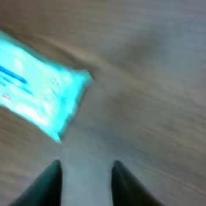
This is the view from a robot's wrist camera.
Prompt: What lateral offset do the fingertips have to make up to be aligned with the blurred teal packet at (26, 79) in m?
Response: Left by 0.061m.

Prompt: Along the gripper's pointing direction, would the blurred teal packet at (26, 79) lie beyond a 0.06m advance? Return a boolean.
Response: True

Prompt: wrist camera: gripper needs up or down to point at the blurred teal packet at (26, 79)?
Response: Up.

